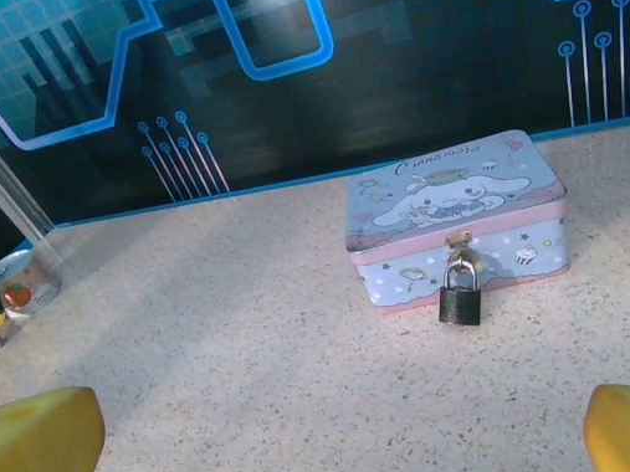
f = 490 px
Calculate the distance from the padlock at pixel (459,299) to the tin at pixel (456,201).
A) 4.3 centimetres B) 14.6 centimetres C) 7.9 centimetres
C) 7.9 centimetres
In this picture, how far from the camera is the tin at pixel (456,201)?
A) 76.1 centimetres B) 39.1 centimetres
B) 39.1 centimetres
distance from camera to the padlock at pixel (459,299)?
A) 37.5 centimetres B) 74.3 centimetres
A) 37.5 centimetres
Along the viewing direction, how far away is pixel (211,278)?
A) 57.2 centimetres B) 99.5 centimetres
A) 57.2 centimetres
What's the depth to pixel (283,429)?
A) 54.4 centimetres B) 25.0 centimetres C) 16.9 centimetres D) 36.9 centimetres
D) 36.9 centimetres
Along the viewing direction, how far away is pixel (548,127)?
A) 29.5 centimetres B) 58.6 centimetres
B) 58.6 centimetres
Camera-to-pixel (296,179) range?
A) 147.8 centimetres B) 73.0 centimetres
B) 73.0 centimetres
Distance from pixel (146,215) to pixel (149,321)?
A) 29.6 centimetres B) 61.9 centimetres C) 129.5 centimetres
A) 29.6 centimetres
